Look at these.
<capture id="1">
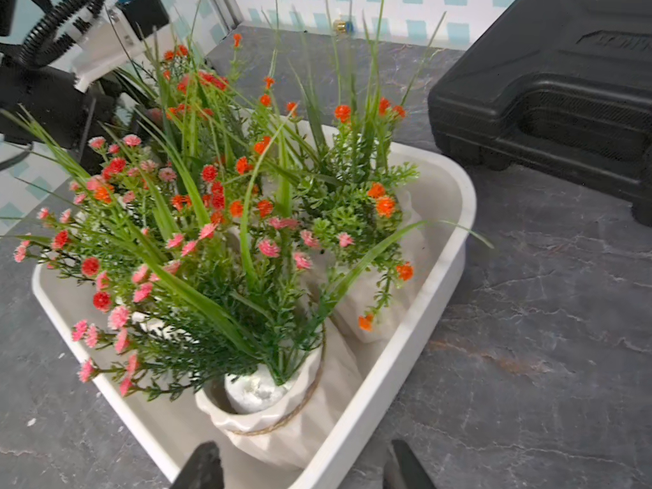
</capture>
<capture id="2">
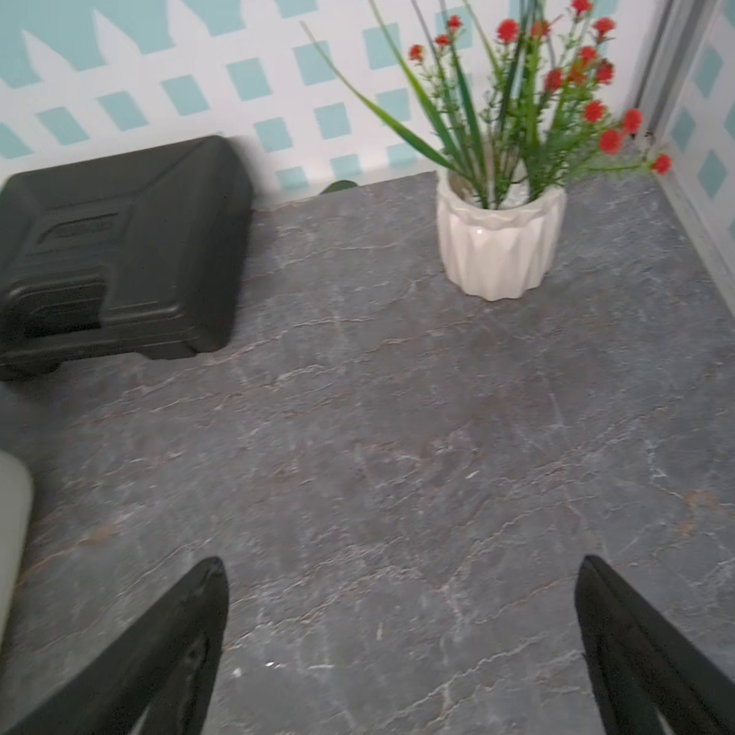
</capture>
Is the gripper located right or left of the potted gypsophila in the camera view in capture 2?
Left
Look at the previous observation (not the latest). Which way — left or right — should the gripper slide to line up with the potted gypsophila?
Left
